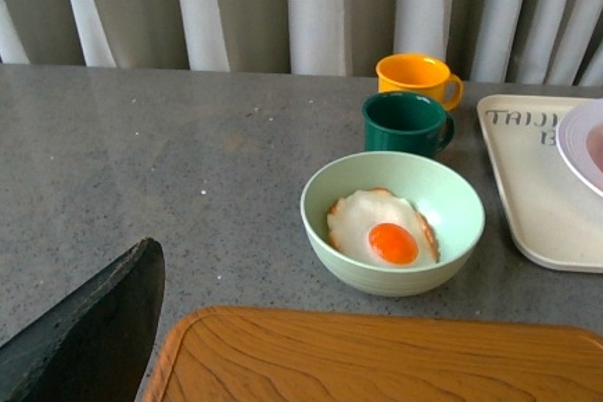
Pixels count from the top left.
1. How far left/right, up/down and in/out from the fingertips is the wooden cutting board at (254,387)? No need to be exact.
left by 5 centimeters, then down by 22 centimeters, then forward by 13 centimeters
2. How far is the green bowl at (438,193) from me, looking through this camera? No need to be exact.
44 centimeters
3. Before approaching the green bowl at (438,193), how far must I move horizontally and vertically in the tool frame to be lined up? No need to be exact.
right by 8 centimeters, then down by 19 centimeters
